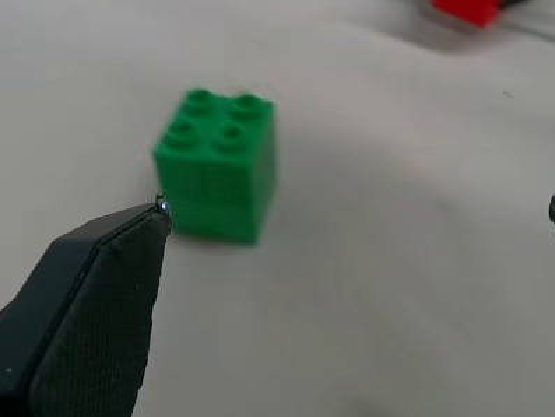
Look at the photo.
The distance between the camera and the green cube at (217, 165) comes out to 16 cm.
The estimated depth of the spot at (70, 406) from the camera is 6 cm.
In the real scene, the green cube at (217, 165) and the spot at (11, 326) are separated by 10 cm, point to point.
